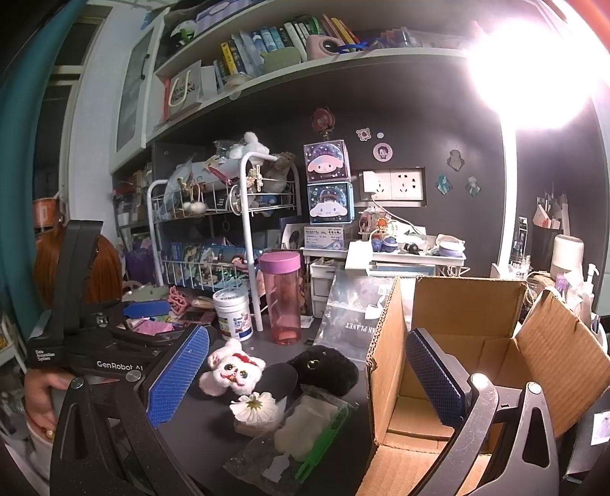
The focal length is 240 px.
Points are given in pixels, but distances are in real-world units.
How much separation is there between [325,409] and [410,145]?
578 mm

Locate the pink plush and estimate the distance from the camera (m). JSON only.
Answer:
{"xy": [231, 368], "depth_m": 0.282}

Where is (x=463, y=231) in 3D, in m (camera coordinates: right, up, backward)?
(0.395, 0.073, -0.485)

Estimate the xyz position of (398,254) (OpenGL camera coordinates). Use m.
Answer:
(0.172, 0.010, -0.406)

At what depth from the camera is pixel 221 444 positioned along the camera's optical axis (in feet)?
0.670

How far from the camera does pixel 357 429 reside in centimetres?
22.5

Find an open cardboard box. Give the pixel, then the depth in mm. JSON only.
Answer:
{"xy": [473, 351], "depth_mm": 203}

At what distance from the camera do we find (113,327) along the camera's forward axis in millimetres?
129

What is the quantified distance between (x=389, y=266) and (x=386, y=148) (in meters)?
0.314

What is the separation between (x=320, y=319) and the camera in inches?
20.19

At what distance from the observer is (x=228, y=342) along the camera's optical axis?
349mm

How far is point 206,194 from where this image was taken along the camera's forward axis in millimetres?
467

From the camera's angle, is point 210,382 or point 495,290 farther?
point 210,382

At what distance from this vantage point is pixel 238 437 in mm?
218

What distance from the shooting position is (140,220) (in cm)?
67.3

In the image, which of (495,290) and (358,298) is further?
(358,298)

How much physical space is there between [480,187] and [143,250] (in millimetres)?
1008

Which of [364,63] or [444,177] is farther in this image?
[444,177]

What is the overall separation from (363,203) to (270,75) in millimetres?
391
